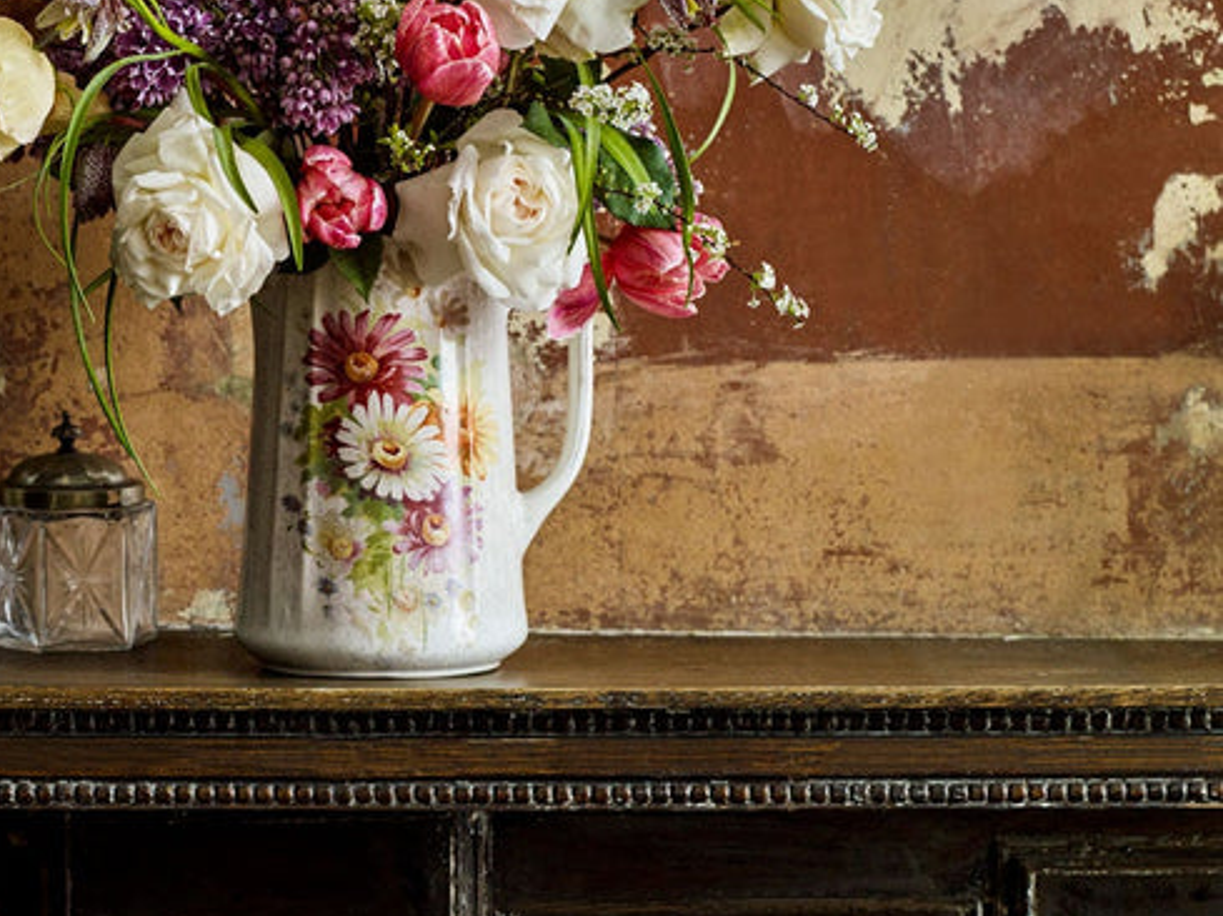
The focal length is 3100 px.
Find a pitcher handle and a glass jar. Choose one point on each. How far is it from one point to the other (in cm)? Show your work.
Pitcher handle: pixel (571, 439), depth ≈ 179.3 cm
Glass jar: pixel (68, 554), depth ≈ 182.0 cm
Offset across the image ≈ 30.0 cm
Depth offset = 182.0 − 179.3 = 2.7 cm
Distance = √(offset across the image² + depth offset²) = √(30.0² + 2.7²) = 30.1 cm
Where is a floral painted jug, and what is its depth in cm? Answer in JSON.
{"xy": [391, 476], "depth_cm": 170.7}
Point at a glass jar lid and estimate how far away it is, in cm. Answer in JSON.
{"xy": [71, 479], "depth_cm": 180.6}
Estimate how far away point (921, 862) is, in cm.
176.3
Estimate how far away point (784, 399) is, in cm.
197.9
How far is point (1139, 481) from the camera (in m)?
1.99
